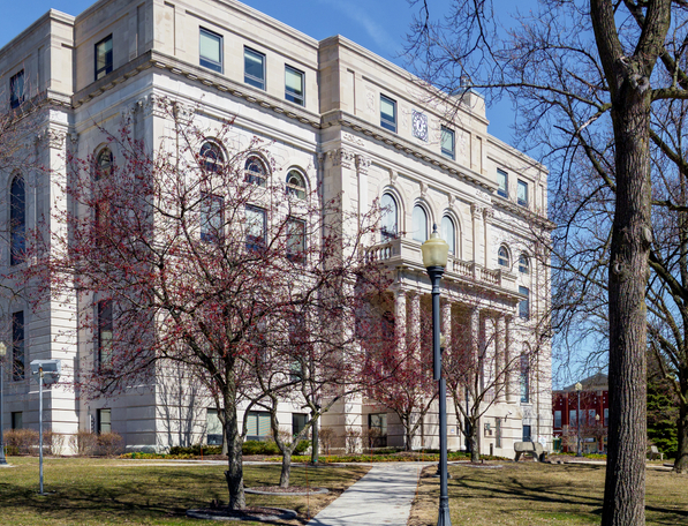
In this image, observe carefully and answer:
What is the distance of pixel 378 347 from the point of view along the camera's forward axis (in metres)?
28.4

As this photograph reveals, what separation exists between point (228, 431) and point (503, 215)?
49.6m

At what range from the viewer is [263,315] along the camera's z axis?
1496 centimetres

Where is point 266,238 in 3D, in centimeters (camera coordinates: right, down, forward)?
(-166, -54, 1895)

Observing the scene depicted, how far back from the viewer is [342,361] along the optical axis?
70.6ft

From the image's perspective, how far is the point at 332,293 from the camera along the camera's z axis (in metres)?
17.3

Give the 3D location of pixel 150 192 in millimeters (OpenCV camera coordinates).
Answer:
(-3368, -1239, 15375)

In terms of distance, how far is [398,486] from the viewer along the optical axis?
2234cm

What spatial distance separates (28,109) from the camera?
34531mm

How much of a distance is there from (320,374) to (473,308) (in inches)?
852

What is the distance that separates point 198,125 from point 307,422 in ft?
79.7

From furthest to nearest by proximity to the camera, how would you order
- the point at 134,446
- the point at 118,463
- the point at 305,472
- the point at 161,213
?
the point at 134,446 > the point at 118,463 > the point at 305,472 > the point at 161,213

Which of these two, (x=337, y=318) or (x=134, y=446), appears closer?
(x=337, y=318)

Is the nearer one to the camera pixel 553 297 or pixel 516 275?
pixel 553 297

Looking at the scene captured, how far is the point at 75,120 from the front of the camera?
44.0 metres

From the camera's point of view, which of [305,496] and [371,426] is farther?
[371,426]

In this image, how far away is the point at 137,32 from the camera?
40963 millimetres

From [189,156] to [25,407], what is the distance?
16.4 metres

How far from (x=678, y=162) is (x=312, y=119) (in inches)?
1245

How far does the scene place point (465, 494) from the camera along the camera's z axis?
20.6 m

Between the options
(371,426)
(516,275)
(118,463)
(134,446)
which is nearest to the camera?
(118,463)

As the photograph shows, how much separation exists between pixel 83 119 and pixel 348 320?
85.7 ft

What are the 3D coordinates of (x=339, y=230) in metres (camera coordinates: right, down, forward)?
(-0.12, -0.91, 24.27)
